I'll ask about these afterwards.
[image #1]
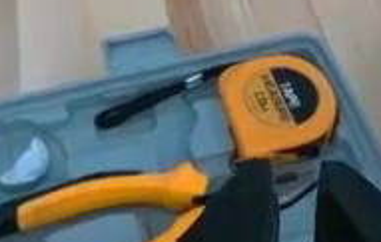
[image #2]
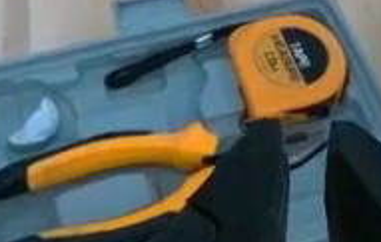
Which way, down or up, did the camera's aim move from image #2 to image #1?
up

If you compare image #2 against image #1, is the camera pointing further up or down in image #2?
down

